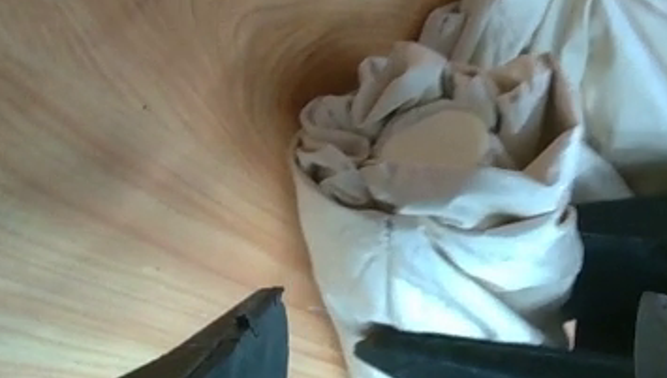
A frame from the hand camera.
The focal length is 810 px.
Q: Say the depth of the spot at pixel x=327, y=277.
A: ~19.4 cm
Q: What's the range from the camera to the spot at pixel x=423, y=78?
A: ~17.0 cm
Q: What is the distance between the camera and the spot at pixel x=303, y=373?
A: ~25.8 cm
Q: How much farther into the scene does the spot at pixel x=581, y=32 lie than the spot at pixel x=378, y=192?
A: ~4.0 cm
Q: Work out how far the spot at pixel x=532, y=311 is from the camera's viewpoint.
A: ~19.7 cm
